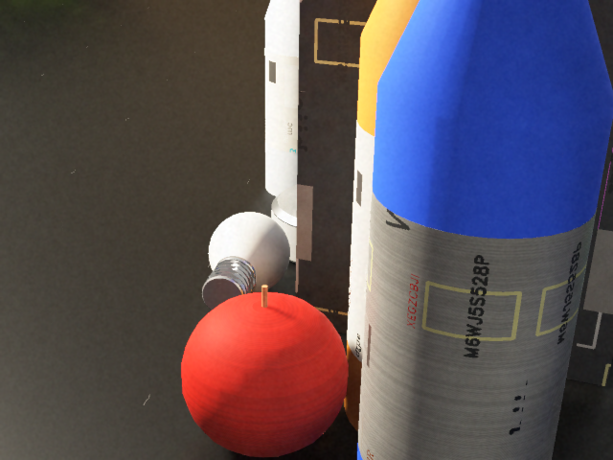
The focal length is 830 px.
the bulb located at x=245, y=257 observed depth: 19.1 in
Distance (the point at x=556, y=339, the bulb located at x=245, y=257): 9.5 in
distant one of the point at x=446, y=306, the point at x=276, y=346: The point at x=276, y=346
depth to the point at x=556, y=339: 10.9 in
